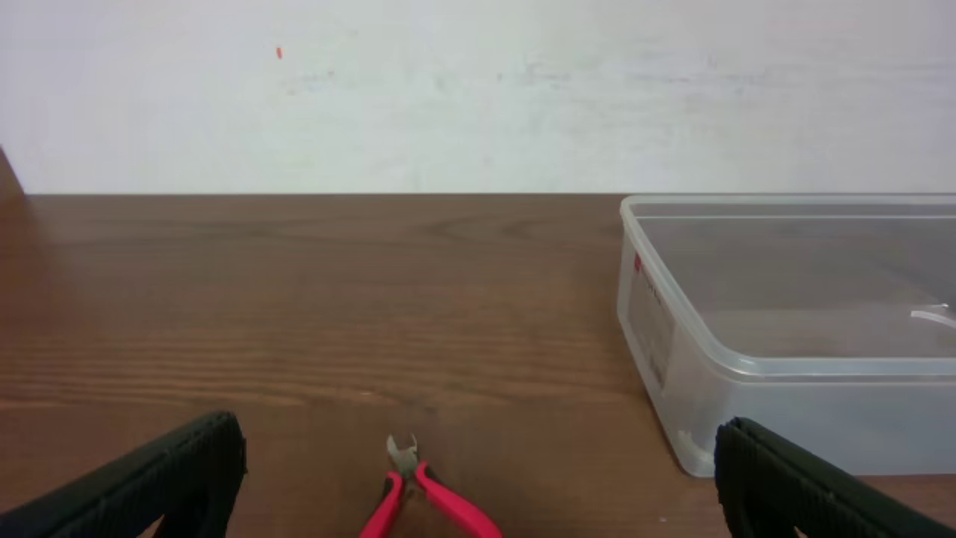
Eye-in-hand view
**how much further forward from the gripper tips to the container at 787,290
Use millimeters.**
283 millimeters from the fingertips.

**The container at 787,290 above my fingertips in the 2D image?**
Yes.

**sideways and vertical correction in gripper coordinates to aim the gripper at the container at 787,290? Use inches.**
It's 10.1 inches right and 4.8 inches down.

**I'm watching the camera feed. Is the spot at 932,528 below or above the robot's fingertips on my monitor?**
The spot at 932,528 appears below the robot's fingertips in the photo.

